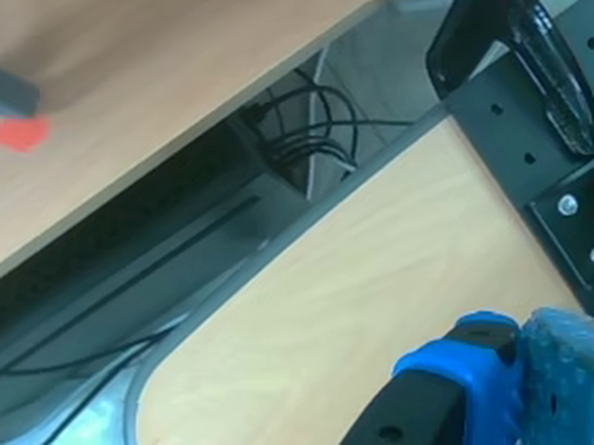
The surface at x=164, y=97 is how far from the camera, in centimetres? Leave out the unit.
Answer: 45.7
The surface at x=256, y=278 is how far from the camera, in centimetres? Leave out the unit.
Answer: 43.2
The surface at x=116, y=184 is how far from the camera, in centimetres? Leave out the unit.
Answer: 46.5
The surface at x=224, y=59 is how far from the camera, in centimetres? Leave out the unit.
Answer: 45.4
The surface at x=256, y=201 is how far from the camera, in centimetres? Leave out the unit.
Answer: 71.7
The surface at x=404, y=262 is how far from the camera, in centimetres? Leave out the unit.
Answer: 42.5
